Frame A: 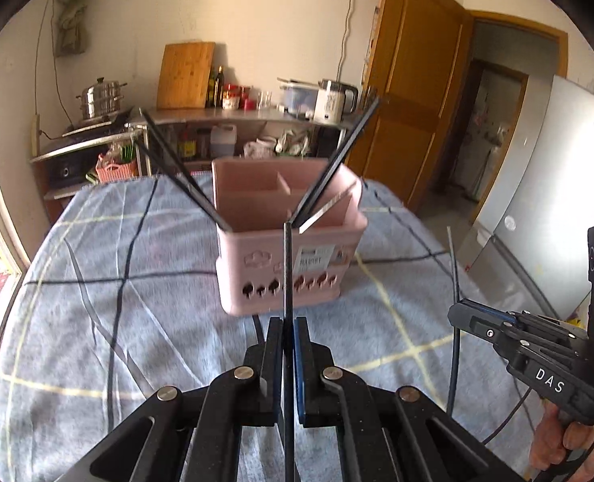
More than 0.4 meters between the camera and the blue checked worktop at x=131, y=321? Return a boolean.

false

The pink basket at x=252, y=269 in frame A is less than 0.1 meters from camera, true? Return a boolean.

false

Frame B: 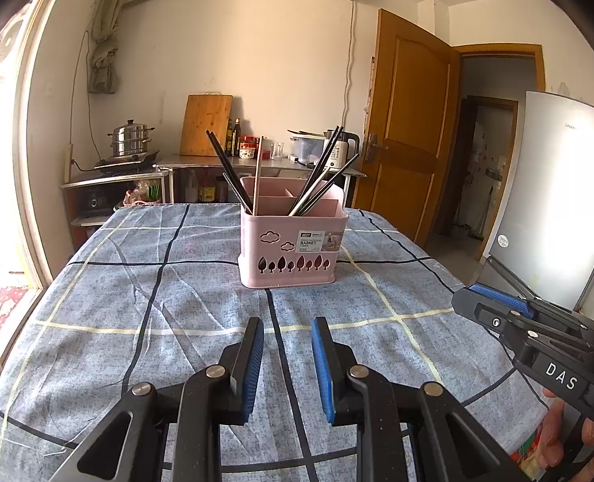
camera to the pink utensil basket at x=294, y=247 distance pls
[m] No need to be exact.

0.3

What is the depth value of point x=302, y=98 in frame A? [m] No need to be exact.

1.3

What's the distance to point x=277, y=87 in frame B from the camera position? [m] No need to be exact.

1.5

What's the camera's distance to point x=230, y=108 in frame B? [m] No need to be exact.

1.4

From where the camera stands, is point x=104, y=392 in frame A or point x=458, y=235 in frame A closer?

point x=104, y=392 in frame A

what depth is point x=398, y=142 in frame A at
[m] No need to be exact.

1.5

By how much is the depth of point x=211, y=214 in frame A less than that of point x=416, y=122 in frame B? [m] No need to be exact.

1.3

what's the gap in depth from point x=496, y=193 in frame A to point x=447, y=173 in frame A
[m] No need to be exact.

0.8

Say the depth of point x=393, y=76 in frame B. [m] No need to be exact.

1.3

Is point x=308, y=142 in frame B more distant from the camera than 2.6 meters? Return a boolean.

false

